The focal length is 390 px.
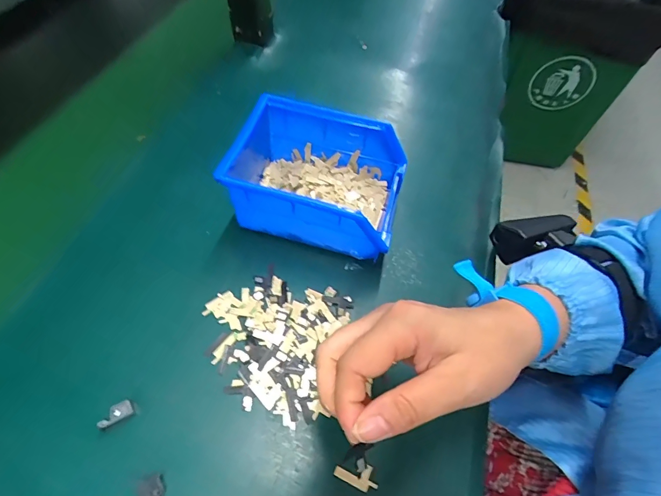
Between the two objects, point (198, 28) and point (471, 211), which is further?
point (198, 28)

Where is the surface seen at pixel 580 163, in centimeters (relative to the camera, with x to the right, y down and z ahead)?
(93.6, -31.5, 144.7)

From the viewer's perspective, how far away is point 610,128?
122.2 centimetres

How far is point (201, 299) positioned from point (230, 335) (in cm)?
3.9

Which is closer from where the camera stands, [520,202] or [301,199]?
[301,199]

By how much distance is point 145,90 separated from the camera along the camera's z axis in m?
0.53

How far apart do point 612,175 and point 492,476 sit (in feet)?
4.47

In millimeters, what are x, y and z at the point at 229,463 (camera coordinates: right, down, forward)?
(-65, 138, 247)

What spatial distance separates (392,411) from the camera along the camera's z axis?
183 millimetres

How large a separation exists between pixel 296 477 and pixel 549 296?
0.20m

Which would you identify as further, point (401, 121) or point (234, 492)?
point (401, 121)

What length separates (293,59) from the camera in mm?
515

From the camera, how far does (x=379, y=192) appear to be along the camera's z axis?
36.2cm

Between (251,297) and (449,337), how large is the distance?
0.17 metres

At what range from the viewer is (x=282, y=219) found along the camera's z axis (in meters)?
0.32

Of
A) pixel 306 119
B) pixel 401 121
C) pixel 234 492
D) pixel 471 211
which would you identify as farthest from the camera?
pixel 401 121

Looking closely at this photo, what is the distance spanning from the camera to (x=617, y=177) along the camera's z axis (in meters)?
1.33

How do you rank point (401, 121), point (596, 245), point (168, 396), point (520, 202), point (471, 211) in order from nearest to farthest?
point (168, 396), point (596, 245), point (471, 211), point (401, 121), point (520, 202)

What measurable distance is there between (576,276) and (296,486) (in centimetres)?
22.4

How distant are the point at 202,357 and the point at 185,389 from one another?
24 mm

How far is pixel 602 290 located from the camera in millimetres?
244

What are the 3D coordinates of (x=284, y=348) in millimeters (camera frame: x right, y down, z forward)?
(-34, 74, 285)

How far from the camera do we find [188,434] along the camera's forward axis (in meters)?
0.26
